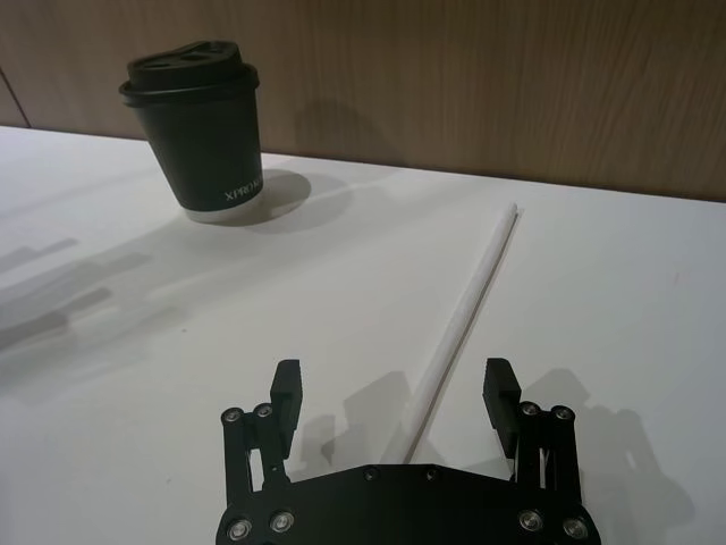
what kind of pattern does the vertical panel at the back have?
brown wood grain
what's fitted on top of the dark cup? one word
lid
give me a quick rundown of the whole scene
A black two-finger gripper is open over a white tabletop, with a long thin white stick-like object lying partly between its jaws. A dark takeaway cup with a lid stands toward the back left, in front of a wood-look panel. Several shadows fall across the table.
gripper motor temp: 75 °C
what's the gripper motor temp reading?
The gripper motor temperature reads 75 °C.
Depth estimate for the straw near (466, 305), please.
25.7 cm
